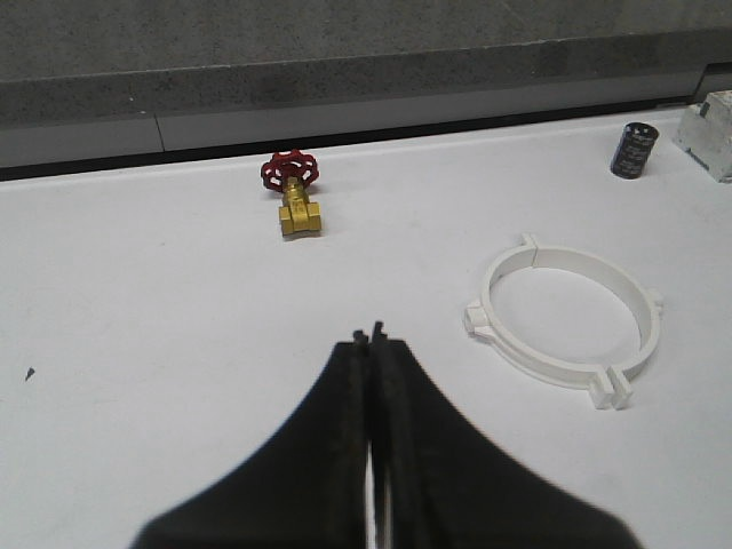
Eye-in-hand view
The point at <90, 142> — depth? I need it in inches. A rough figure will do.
21 inches
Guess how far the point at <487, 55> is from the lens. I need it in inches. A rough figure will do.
22 inches
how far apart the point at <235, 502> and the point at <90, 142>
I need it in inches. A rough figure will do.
21 inches
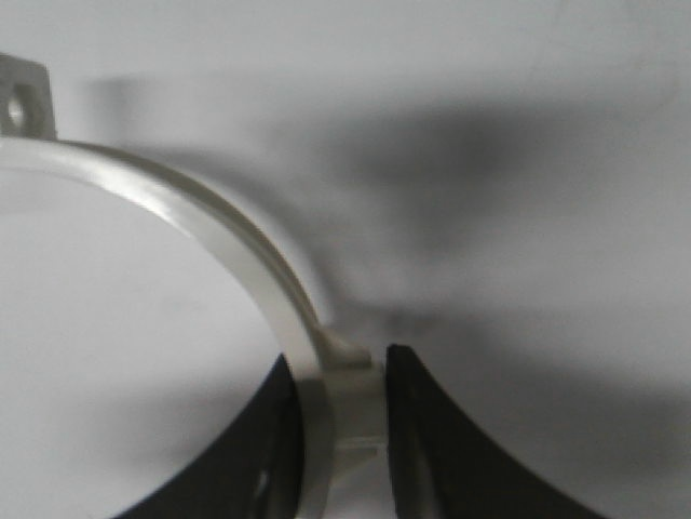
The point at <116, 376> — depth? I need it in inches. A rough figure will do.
5 inches
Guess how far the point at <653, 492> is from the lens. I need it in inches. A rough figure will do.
6 inches
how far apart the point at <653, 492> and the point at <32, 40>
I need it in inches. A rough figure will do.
8 inches
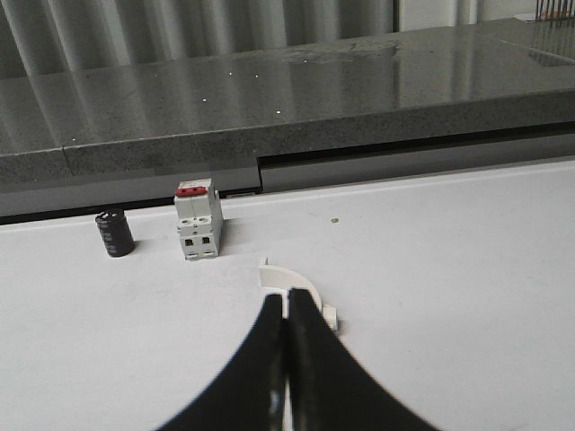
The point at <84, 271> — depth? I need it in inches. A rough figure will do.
18 inches
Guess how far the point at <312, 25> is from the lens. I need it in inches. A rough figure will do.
42 inches
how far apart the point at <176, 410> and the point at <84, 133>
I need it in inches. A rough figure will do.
16 inches
